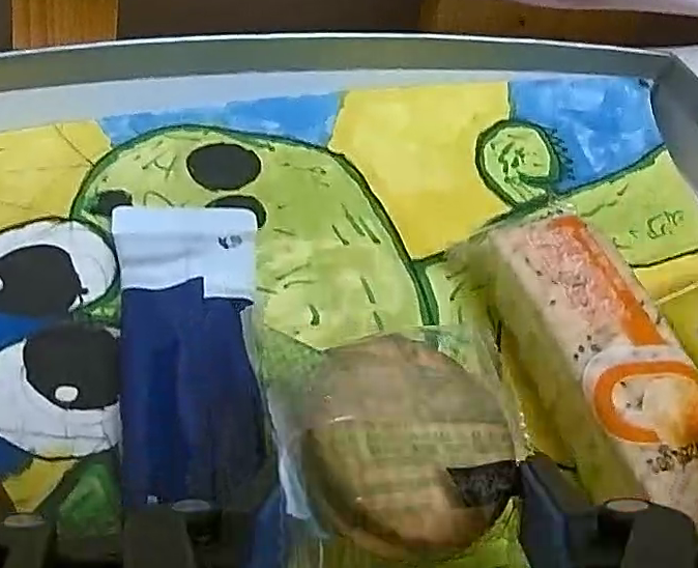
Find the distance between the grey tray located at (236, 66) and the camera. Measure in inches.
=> Approx. 10.6 in
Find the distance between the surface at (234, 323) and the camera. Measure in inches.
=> Approx. 8.2 in
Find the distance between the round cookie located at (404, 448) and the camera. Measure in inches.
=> Approx. 5.6 in
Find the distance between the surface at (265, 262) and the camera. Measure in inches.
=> Approx. 9.3 in
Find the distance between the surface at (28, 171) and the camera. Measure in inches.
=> Approx. 9.6 in
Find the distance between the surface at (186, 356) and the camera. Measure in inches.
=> Approx. 7.7 in
